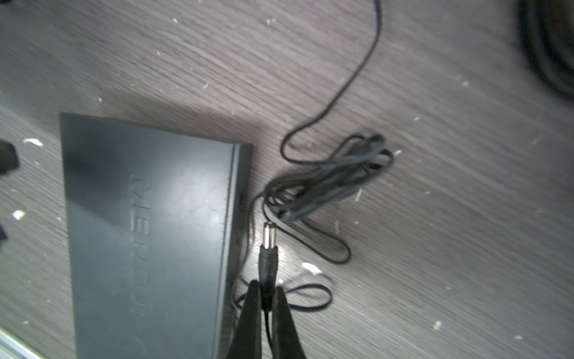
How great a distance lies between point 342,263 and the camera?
0.408 feet

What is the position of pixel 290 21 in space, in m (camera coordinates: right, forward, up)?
(0.008, 0.105, 0.078)

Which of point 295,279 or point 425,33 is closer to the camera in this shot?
point 425,33

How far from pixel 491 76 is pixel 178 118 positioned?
0.17 meters

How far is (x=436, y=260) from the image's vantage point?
11.5 cm

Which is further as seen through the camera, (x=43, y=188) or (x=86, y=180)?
(x=43, y=188)

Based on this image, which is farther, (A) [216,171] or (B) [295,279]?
(B) [295,279]

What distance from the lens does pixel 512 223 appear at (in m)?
0.11

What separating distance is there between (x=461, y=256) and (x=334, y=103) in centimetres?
10.7

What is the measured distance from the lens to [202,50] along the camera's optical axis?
115mm

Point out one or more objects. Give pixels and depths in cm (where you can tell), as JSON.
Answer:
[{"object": "cord", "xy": [326, 183]}, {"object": "plug", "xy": [268, 246], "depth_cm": 8.5}]

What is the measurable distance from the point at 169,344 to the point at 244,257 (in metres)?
0.07

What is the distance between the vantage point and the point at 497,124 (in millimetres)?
99

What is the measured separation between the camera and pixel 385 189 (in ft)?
0.37

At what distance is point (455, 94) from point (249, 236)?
0.13 m

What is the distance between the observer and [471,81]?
0.10 metres

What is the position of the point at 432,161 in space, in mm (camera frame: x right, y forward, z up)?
(84, 107, 10)

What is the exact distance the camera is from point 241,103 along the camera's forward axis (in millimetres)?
117
